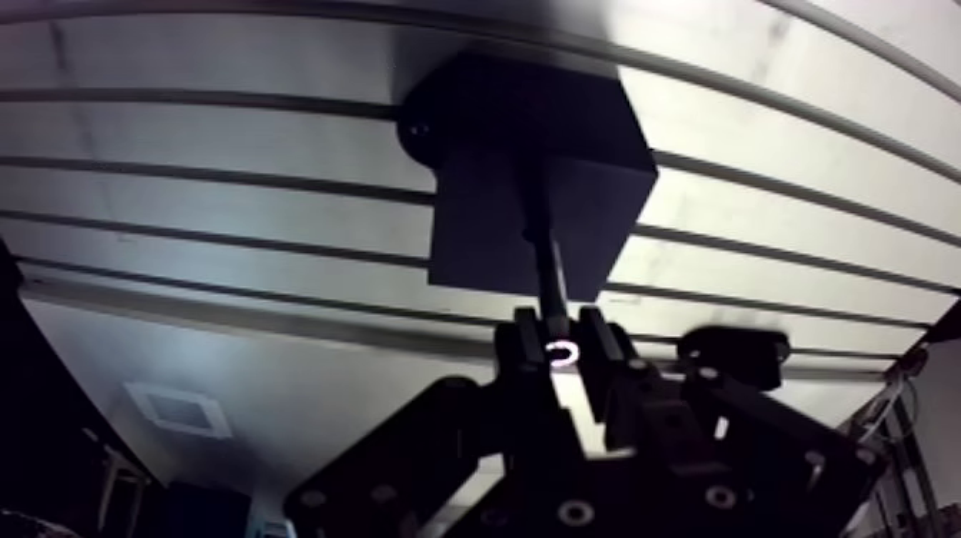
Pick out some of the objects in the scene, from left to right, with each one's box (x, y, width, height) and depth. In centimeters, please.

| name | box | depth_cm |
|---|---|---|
| black plastic part | [398, 53, 258, 282] | 18.6 |
| black plastic part | [676, 326, 115, 65] | 36.5 |

